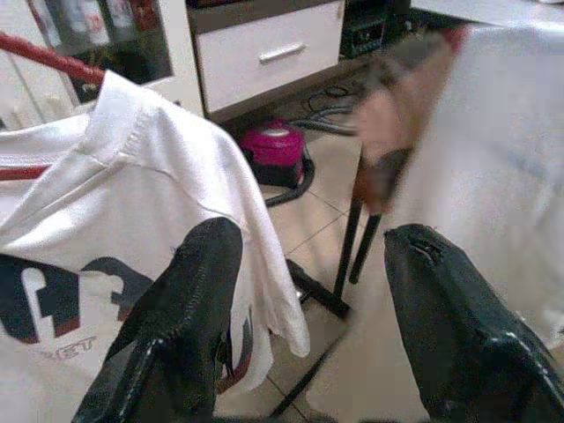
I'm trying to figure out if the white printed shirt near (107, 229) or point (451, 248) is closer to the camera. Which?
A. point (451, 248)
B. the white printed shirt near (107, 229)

A

